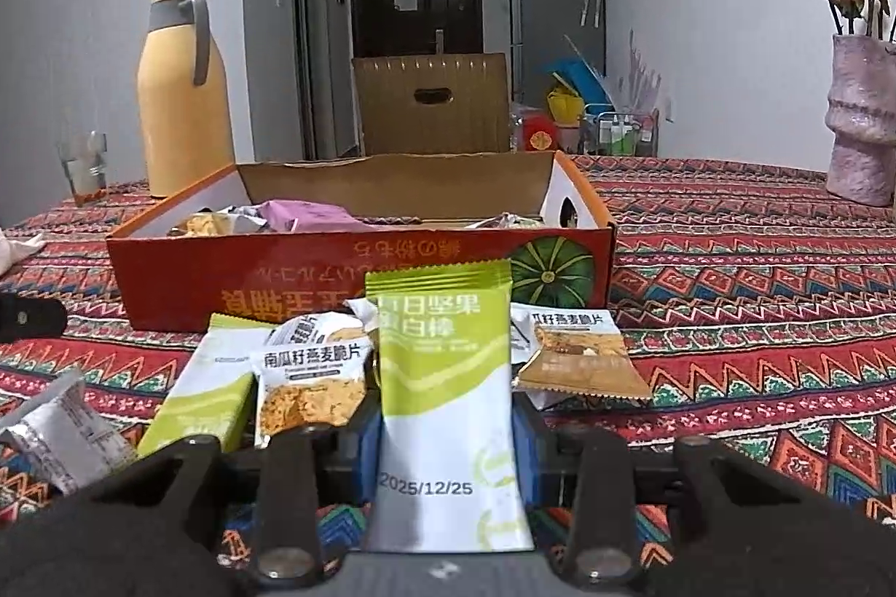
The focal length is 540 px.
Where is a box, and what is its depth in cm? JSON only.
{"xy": [418, 104], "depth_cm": 130.2}
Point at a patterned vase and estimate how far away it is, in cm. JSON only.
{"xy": [867, 91], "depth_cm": 54.0}
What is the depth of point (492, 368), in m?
0.151
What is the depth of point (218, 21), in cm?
255.9
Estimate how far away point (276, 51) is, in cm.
308.4
